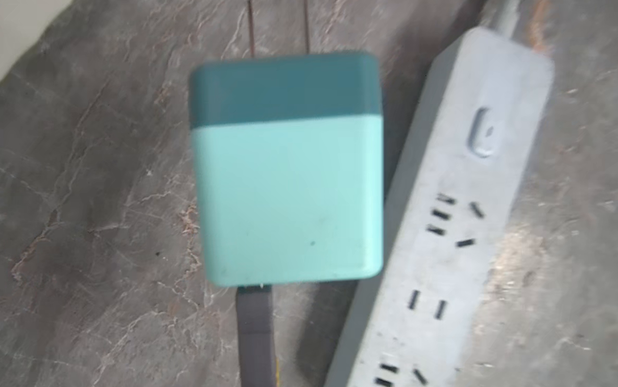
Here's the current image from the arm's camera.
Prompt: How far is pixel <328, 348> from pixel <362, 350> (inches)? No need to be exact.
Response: Looks like 1 inch.

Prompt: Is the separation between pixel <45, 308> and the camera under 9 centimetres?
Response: No.

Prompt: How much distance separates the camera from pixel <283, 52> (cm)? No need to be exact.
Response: Close to 17 centimetres.

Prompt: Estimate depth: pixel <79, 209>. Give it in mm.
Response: I'd estimate 147 millimetres.

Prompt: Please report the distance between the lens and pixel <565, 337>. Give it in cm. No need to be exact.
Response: Its depth is about 20 centimetres.

